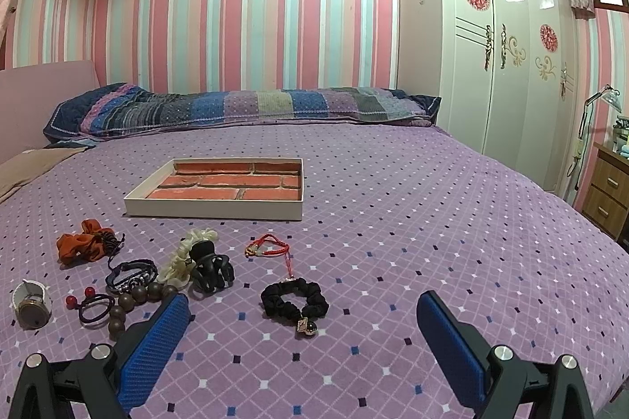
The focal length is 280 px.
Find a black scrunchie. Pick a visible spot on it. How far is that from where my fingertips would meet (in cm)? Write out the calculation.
Where the fingertips would meet: at (302, 293), depth ≈ 12.9 cm
Black scrunchie: at (276, 306), depth ≈ 26.3 cm
Ahead = object depth − fingertip depth = 26.3 − 12.9 = 13.4 cm
Right of the fingertips ≈ -2.4 cm
Down from the fingertips ≈ 5.2 cm
Straight-line distance = √(ahead² + right² + down²) = √(13.4² + (-2.4)² + 5.2²) = 14.6 cm
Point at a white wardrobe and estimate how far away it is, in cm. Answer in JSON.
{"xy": [507, 84], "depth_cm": 124.2}
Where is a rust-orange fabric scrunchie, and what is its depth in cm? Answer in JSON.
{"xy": [87, 245], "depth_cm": 31.1}
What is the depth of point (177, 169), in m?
0.656
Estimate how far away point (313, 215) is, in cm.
47.3
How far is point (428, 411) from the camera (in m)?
0.172
